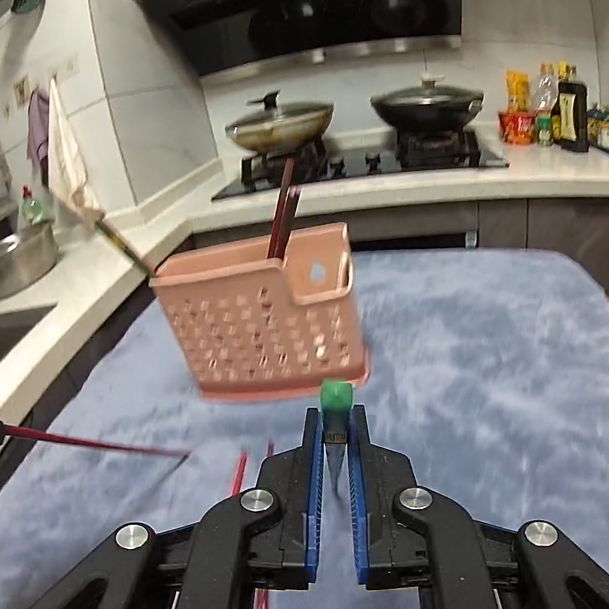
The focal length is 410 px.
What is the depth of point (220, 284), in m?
0.34
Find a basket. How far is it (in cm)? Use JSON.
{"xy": [260, 328], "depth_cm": 36.4}
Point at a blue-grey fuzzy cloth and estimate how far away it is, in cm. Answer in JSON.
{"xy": [521, 396], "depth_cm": 33.2}
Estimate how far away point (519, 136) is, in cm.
107.8
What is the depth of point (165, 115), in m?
1.03
